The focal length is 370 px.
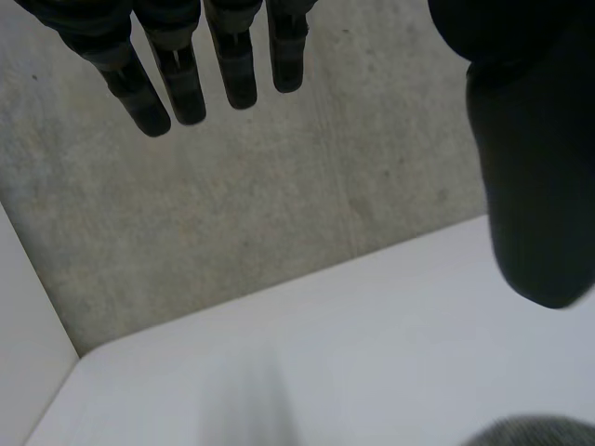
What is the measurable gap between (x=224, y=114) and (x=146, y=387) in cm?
44.7

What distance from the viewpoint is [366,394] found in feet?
1.27

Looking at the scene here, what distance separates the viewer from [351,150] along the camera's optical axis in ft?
2.29

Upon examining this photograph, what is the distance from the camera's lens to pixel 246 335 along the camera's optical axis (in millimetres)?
567

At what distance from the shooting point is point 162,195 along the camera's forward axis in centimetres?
64.3

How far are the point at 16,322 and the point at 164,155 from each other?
1.099 ft

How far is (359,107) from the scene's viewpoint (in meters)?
0.68

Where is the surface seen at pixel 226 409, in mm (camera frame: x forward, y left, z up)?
(422, 84, -213)

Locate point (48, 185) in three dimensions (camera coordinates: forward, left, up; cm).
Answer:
(60.2, 41.5, 6.8)

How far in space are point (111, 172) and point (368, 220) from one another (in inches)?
18.97

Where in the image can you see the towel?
(535, 431)

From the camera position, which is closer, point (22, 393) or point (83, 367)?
point (22, 393)

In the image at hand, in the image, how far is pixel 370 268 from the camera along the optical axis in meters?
0.68

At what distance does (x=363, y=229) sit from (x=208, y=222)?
30.3 cm

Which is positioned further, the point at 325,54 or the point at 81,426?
the point at 325,54

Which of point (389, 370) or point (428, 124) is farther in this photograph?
point (428, 124)

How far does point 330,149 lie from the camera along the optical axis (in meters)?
0.69

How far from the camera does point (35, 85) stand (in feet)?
1.86
